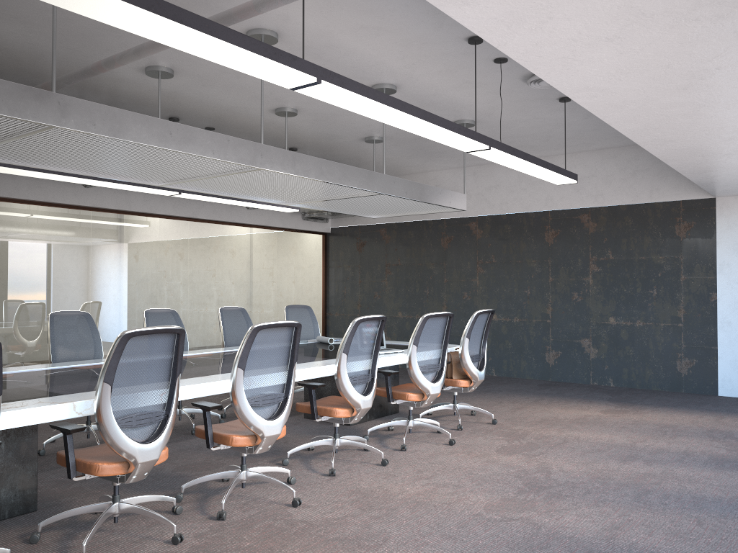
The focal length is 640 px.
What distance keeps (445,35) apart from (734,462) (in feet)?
13.3

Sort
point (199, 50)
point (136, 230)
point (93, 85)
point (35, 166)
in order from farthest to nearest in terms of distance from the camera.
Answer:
point (136, 230), point (93, 85), point (35, 166), point (199, 50)

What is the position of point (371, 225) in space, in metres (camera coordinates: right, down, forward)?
(0.05, -0.92, 11.55)

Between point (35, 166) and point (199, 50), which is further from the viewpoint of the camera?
point (35, 166)

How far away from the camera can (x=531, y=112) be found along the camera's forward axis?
23.6 feet

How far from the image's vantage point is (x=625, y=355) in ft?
29.1

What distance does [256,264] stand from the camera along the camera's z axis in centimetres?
1078

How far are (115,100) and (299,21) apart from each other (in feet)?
9.59

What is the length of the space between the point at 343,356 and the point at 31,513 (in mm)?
2213

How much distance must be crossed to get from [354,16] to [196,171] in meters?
1.75

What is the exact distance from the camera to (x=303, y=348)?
6.65m

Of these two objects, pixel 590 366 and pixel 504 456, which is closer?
pixel 504 456

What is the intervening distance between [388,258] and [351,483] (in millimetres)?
7080

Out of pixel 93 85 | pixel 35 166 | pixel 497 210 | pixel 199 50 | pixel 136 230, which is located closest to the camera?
pixel 199 50

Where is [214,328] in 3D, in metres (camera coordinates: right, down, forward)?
(-2.43, 0.82, 10.04)

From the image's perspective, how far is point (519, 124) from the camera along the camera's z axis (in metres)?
7.73

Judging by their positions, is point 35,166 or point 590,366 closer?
point 35,166

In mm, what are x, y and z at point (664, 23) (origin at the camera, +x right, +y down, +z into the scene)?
(1318, -1128, 2847)

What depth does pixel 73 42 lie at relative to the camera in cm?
515

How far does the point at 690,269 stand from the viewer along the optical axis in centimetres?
838

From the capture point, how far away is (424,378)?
5480 millimetres

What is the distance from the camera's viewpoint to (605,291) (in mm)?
9034

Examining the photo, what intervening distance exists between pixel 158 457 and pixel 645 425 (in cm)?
489
